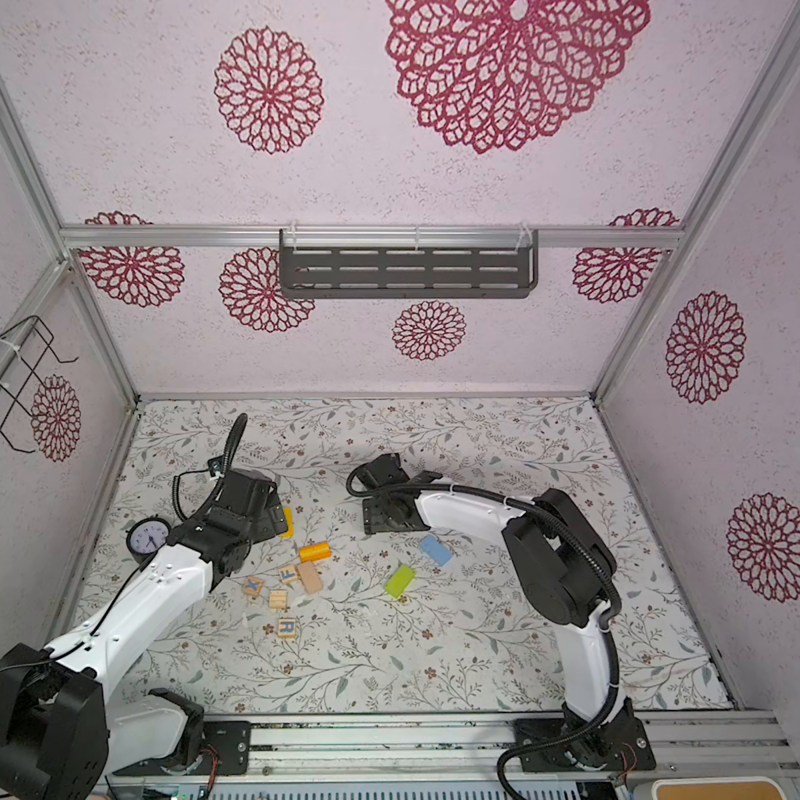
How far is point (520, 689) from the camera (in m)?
0.812
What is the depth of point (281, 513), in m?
0.800
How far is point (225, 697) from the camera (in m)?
0.804
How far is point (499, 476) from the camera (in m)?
1.092
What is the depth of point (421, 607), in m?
0.899
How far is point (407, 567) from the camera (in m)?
0.949
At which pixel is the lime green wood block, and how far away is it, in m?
(396, 586), 0.920 m
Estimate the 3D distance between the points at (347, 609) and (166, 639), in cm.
31.9
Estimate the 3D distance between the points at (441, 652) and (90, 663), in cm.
59.6
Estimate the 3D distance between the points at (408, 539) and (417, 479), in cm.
26.6
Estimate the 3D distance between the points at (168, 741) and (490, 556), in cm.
62.9
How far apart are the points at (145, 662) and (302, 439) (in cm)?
55.0
